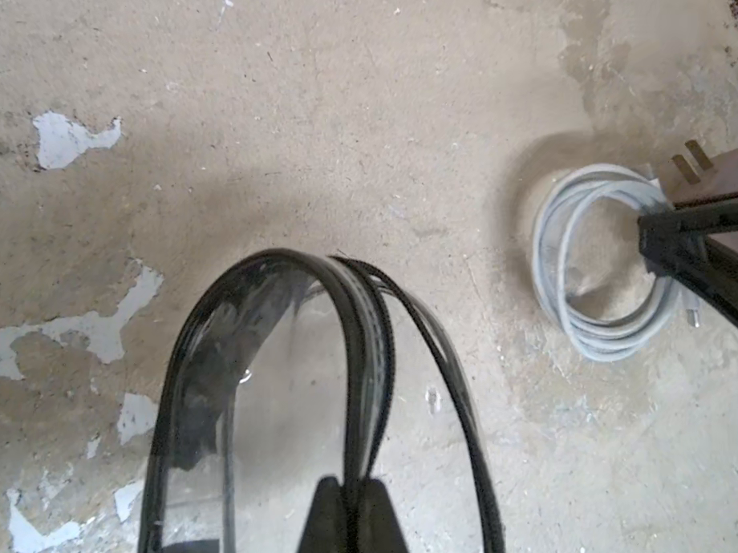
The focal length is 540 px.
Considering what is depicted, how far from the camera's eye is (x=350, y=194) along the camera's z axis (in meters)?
0.23

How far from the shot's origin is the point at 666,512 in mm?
252

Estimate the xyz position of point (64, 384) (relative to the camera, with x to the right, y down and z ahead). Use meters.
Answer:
(-0.103, 0.033, 0.184)

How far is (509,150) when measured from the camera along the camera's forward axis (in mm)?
253

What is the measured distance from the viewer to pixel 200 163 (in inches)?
8.15

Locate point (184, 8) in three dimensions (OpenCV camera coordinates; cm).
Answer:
(-7.8, -10.6, 21.3)

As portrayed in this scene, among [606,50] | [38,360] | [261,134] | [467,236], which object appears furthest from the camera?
[606,50]

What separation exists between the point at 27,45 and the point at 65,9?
20 millimetres

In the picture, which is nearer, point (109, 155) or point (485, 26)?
point (109, 155)

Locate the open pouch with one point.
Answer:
(274,389)

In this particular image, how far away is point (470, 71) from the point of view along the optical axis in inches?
9.92

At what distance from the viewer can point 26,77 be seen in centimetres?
19.1

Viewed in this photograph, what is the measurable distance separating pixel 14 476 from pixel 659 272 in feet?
0.81

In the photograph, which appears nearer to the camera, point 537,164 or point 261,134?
point 261,134

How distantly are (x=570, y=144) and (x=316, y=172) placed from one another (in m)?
0.13

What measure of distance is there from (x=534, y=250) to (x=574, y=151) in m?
0.06

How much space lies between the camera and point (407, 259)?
0.23m

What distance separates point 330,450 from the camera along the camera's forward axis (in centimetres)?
19.1
